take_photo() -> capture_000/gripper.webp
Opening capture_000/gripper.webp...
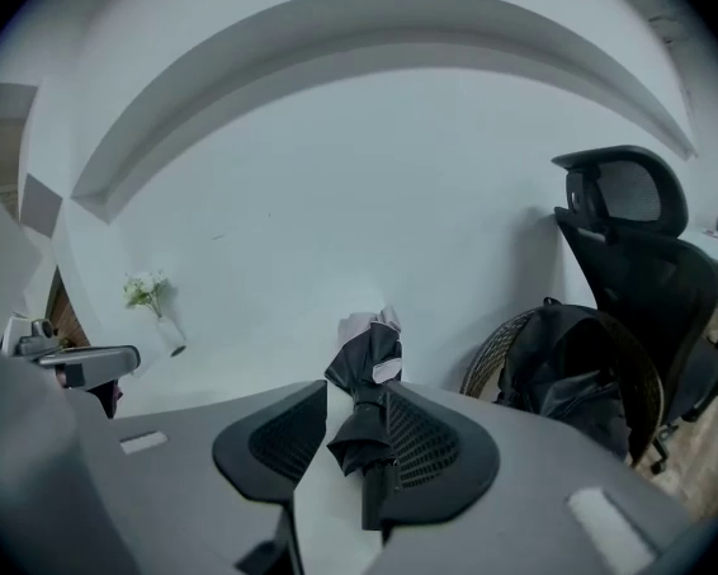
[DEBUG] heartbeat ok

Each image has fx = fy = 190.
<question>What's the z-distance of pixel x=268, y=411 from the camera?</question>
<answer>Depth: 6.9 cm.</answer>
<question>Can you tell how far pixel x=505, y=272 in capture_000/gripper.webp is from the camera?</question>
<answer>About 48.6 cm.</answer>
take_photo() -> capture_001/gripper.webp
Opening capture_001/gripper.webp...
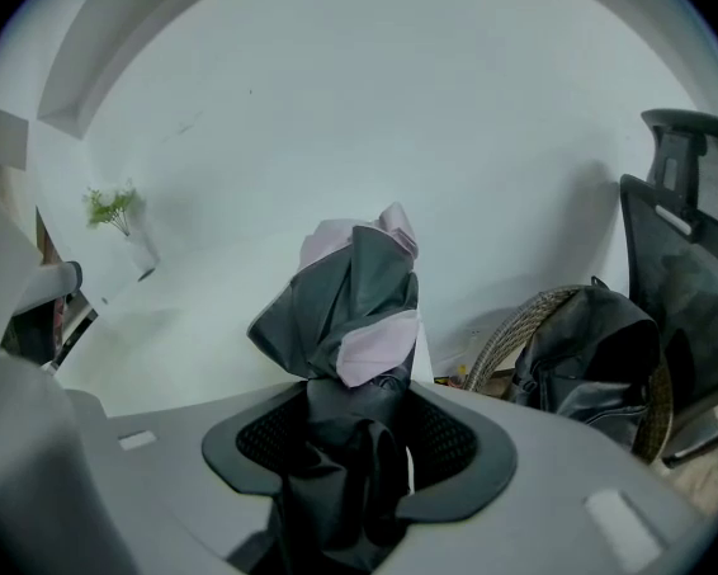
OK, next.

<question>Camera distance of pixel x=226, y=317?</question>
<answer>The camera is 21.1 cm from pixel x=226, y=317.</answer>
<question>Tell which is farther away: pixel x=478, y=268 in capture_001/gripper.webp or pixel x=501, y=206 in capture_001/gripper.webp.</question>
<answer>Pixel x=478, y=268 in capture_001/gripper.webp, by depth.</answer>
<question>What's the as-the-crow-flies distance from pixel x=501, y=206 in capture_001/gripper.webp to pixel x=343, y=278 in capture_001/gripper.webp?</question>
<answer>Straight line: 39.0 cm.</answer>
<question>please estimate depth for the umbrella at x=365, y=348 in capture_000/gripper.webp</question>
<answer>Close to 22.8 cm.</answer>
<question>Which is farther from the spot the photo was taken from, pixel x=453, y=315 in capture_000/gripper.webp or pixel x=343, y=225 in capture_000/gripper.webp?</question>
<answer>Pixel x=453, y=315 in capture_000/gripper.webp, by depth.</answer>
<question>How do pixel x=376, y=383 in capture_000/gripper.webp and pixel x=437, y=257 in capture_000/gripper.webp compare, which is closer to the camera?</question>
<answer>Pretty sure it's pixel x=376, y=383 in capture_000/gripper.webp.</answer>
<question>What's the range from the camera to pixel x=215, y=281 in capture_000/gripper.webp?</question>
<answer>Approximately 49.7 cm.</answer>
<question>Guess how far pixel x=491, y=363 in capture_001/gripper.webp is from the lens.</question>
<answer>Close to 28.6 cm.</answer>
